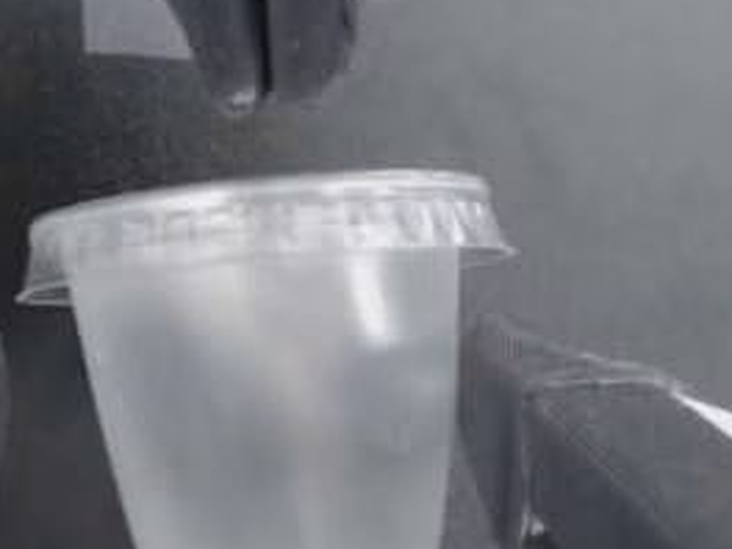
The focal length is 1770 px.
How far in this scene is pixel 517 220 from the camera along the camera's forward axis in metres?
0.195

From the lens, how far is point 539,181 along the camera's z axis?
0.198 meters

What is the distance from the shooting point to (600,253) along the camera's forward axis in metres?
0.196

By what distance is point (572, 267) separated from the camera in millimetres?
195

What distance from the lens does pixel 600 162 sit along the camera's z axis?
20.1 cm

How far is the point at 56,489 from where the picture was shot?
16.9 cm

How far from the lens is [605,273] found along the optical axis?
0.641 feet

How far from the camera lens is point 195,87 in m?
0.191
